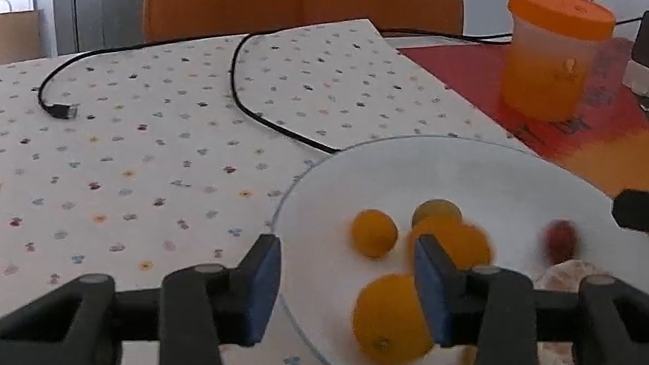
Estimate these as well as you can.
Tell me the distance between the red fruit at (560, 237) and the orange cup at (560, 31). Roughly is fine.
~199 mm
Need to know the nearer one: the orange cup or the red fruit at (560, 237).
the red fruit
I'm curious how wide the small orange fruit at (373, 228) is. Roughly is fine.
~25 mm
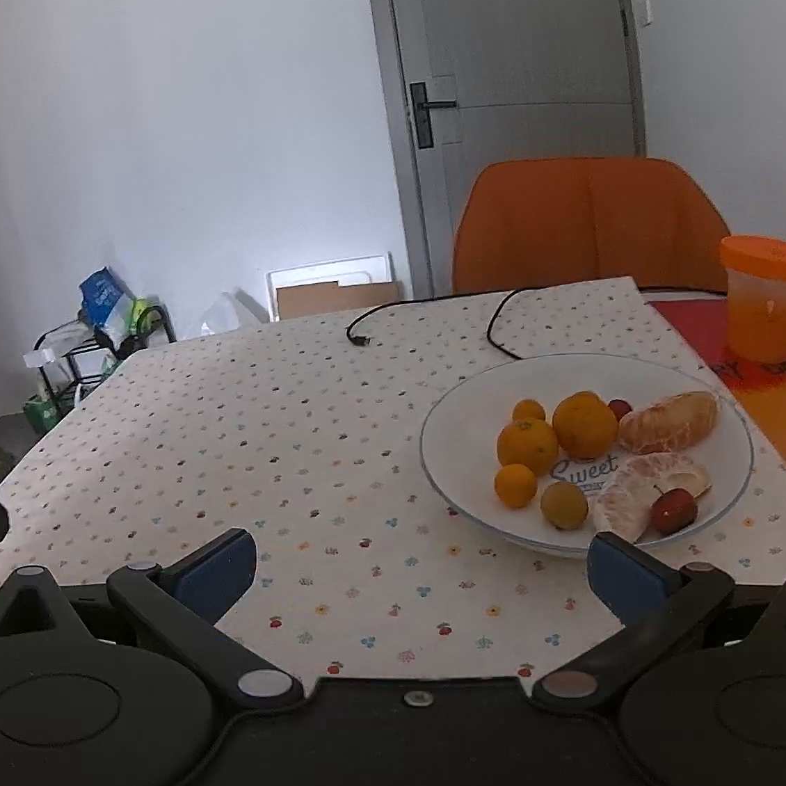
Tell me the distance between the orange-lidded cup at (769, 272) and the smaller yellowish fruit at (514, 485). Roughly is fine.
~314 mm
Need to know the nearer one: the orange-lidded cup or the smaller yellowish fruit at (514, 485).
the smaller yellowish fruit
I'm curious how wide the smaller yellowish fruit at (514, 485) is. Roughly is fine.
~25 mm
